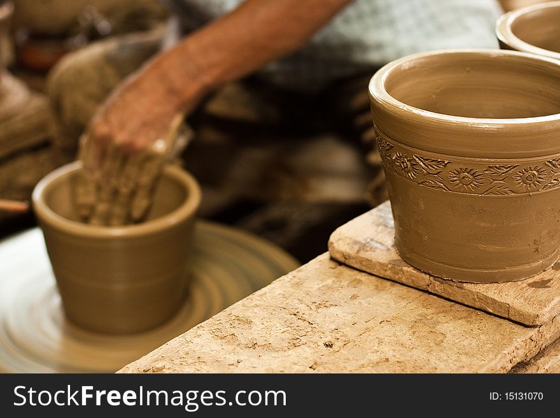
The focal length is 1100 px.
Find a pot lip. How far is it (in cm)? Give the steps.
Pixel: (115, 231)
Endpoints: (34, 208), (198, 207)
Apparent size = √((198 - 34)² + (208 - 207)²) = 164 px
True size ≈ 19.3 cm
Distance = focal length · true size / apparent size = 1100 · 19.3 / 164 = 129.5 cm
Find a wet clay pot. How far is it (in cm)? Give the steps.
Pixel: (119, 255)
Endpoints: (45, 240), (188, 269)
Apparent size = √((188 - 45)² + (269 - 240)²) = 146 px
True size ≈ 17.4 cm
Distance = focal length · true size / apparent size = 1100 · 17.4 / 146 = 131.1 cm
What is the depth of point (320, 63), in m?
1.51
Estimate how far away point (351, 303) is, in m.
0.97
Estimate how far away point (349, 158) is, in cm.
167.6
